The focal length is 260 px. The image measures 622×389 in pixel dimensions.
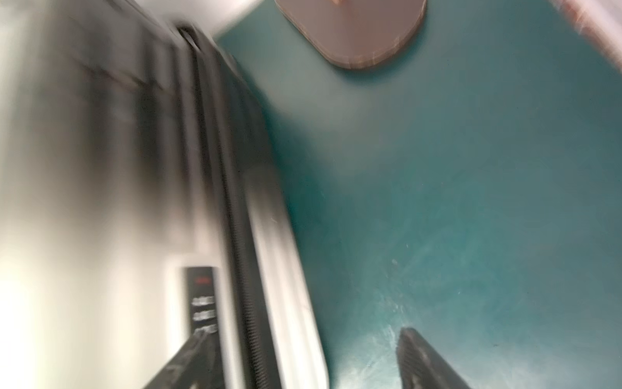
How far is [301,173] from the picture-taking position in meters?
0.31

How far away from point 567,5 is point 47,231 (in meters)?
0.40

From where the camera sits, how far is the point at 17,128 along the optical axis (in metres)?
0.11

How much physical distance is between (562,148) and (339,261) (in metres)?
0.20

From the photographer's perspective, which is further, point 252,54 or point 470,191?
point 252,54

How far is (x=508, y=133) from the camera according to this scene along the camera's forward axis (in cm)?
23.8

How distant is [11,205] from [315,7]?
33.2 centimetres

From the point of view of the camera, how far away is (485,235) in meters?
0.23

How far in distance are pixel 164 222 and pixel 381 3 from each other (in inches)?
11.61

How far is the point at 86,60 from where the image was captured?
0.14 metres

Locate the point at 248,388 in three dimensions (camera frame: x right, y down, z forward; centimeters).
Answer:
(-3.8, 10.7, 14.9)

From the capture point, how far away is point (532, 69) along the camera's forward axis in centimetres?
24.1

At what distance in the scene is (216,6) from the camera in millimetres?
402

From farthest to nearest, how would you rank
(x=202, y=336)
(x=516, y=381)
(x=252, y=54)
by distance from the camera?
1. (x=252, y=54)
2. (x=516, y=381)
3. (x=202, y=336)

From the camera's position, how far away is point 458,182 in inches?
9.65

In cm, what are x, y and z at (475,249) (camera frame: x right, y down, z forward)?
(13.8, 4.3, 23.0)

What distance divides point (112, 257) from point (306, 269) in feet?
0.63

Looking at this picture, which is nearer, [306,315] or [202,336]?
[202,336]

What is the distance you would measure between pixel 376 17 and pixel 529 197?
0.22 m

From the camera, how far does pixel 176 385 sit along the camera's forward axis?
6.5 centimetres

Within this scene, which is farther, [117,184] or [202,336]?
[117,184]

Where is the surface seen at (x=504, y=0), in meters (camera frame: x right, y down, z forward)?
(0.179, -0.168, 0.260)

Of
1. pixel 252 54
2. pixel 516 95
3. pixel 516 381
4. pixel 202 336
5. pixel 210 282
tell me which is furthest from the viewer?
pixel 252 54
